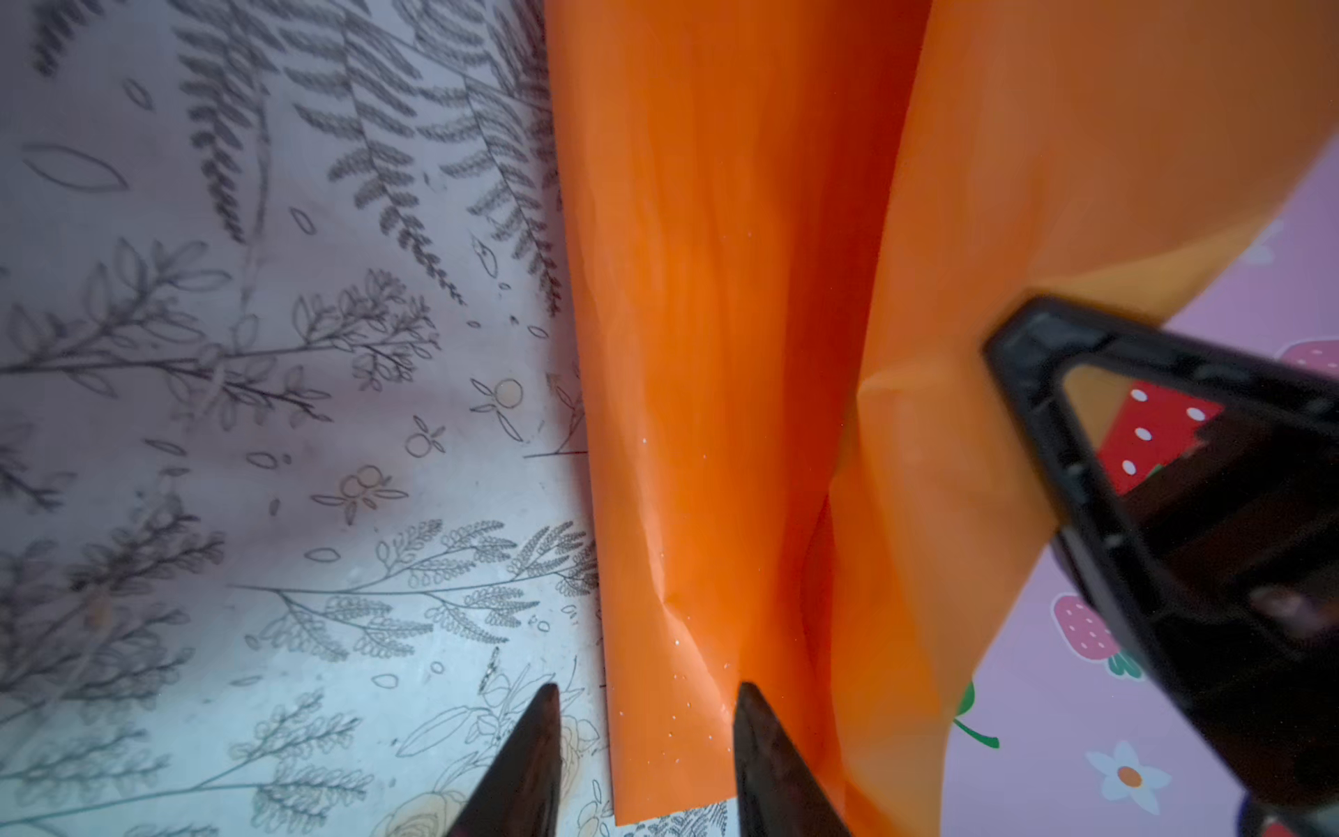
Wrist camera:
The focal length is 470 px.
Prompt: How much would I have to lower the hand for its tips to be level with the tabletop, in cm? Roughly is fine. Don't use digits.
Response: Six centimetres.

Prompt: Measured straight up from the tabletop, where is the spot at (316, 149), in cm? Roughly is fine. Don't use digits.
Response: Zero centimetres.

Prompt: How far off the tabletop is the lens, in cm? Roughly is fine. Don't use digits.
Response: Twelve centimetres.

